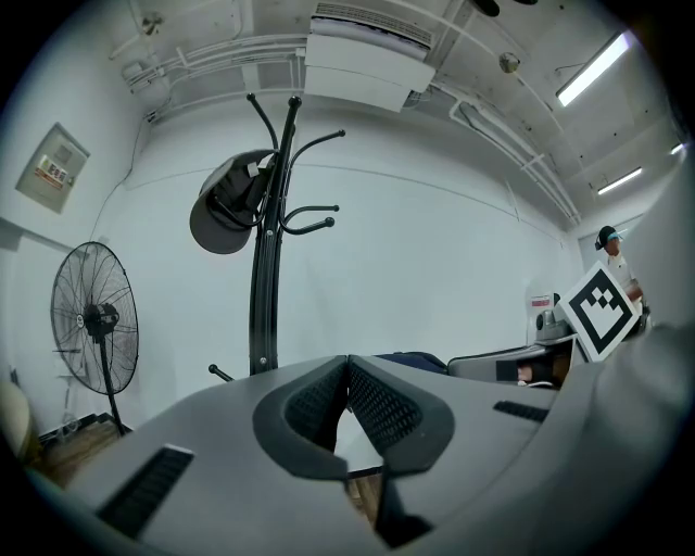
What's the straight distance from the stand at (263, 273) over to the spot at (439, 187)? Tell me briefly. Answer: Going straight from the stand at (263, 273) to the spot at (439, 187) covers 1594 mm.
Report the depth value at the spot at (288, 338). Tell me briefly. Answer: The distance from the camera to the spot at (288, 338) is 807 mm.
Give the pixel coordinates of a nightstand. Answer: This photo doesn't show any nightstand.
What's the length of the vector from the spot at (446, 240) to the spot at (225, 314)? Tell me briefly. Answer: distance from the spot at (446, 240) to the spot at (225, 314) is roughly 1573 mm
